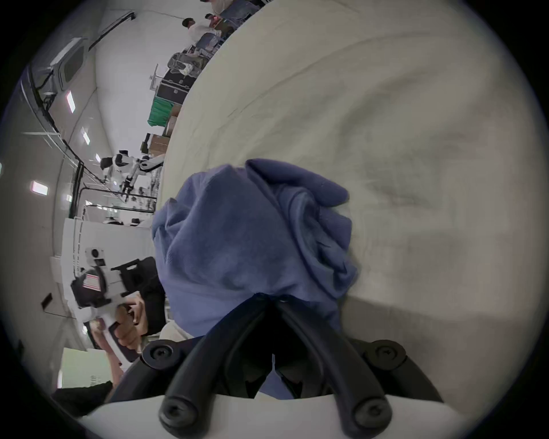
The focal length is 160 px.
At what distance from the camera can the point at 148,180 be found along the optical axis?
9.487ft

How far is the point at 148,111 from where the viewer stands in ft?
17.466

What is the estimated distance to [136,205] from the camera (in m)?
3.500

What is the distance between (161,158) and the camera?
219.9 cm

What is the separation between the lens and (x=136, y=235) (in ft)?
5.475

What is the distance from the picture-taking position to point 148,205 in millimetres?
3681

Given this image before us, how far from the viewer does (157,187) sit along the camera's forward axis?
113.33 inches

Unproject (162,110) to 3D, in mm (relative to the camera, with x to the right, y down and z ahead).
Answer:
(-5520, -5380, 5555)

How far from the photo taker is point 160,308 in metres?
0.918

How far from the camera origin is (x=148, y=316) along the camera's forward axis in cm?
85.2
